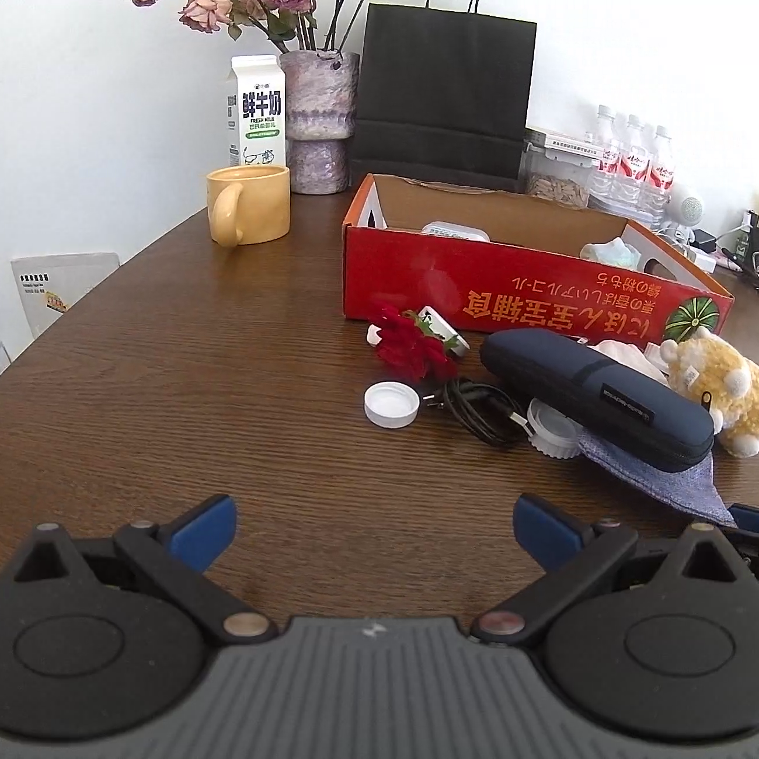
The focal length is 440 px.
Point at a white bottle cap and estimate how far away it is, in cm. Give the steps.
Location: (392, 404)
Endpoints: (364, 405), (418, 405)
Size in the image = 418 − 364 = 54 px
True size ≈ 3.0 cm
Depth = focal length × true size / size in the image = 440 × 3.0 / 54 = 24.4 cm
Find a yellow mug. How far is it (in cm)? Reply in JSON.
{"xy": [246, 198], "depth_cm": 41.2}
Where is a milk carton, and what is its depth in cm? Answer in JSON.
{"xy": [256, 80], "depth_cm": 48.4}
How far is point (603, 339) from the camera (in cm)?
31.0
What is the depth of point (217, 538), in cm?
11.8
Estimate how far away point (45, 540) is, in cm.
7.0
